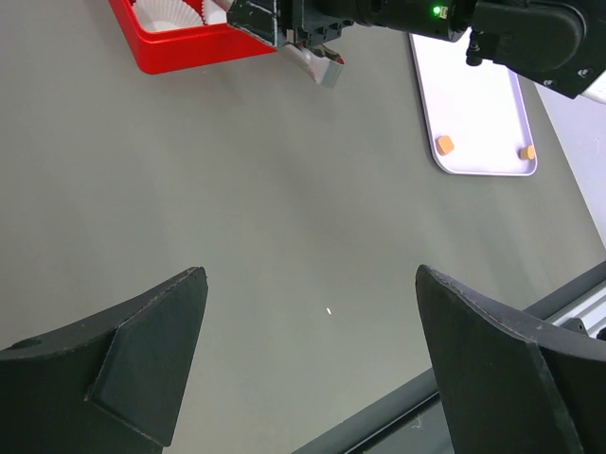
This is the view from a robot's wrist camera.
**How much farther forward along the gripper's pointing direction is the paper cup near x=156, y=14 than the fingertips? Tell me briefly.**
Approx. 36.3 cm.

**How much farther forward along the gripper's pointing direction is the red tray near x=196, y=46 than the fingertips? Tell me briefly.**
Approx. 32.2 cm.

**teleop check: sideways distance from claw to the red tray? Tell me briefly.**
Estimate: 12.5 cm to the left.

**For the paper cup near x=156, y=14, what's the left/right correction for the gripper? Reply in plain English.**
Roughly 17.4 cm to the left for the paper cup near x=156, y=14.

